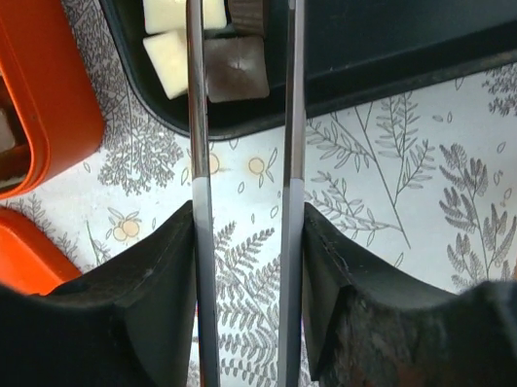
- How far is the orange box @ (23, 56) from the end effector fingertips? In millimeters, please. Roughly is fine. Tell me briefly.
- That's about 108 mm.
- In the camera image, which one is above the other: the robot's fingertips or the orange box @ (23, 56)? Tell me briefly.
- The orange box @ (23, 56) appears above the robot's fingertips in the camera image.
